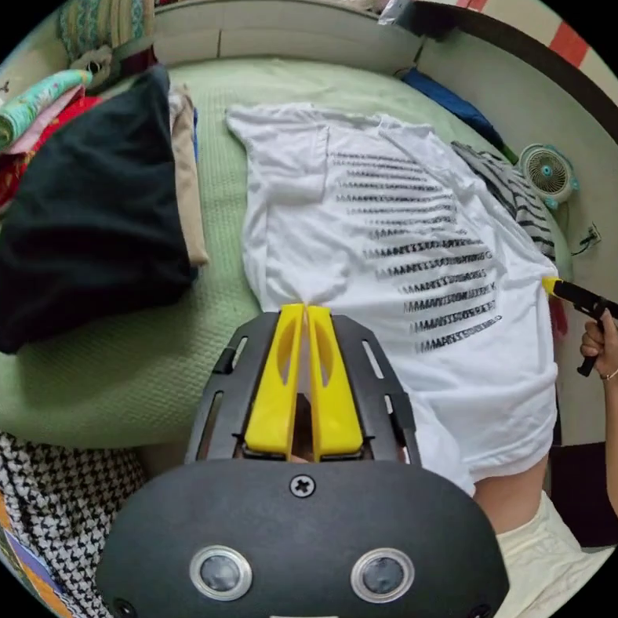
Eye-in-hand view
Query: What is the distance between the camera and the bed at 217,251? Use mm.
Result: 229
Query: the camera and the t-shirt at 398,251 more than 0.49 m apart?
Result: no
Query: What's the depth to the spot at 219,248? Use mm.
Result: 231
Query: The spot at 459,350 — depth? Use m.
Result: 0.229
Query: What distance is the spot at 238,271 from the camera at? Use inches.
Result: 9.0
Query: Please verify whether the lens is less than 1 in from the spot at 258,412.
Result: no
